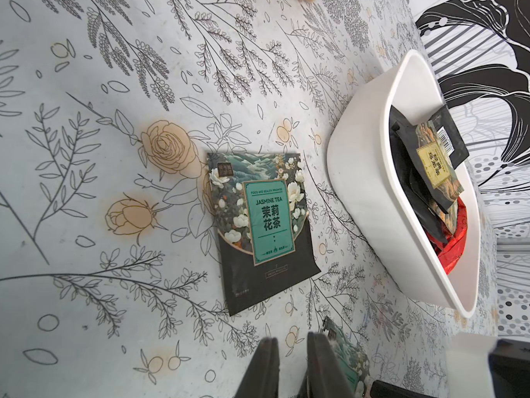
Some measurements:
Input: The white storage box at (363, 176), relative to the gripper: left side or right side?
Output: That's right.
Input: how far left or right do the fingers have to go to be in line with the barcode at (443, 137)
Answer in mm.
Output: 175 mm to the right, approximately.
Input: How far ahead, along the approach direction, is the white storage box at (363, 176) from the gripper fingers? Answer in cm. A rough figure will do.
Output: Around 12 cm forward.
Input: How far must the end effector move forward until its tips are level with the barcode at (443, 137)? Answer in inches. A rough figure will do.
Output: 9 in ahead.
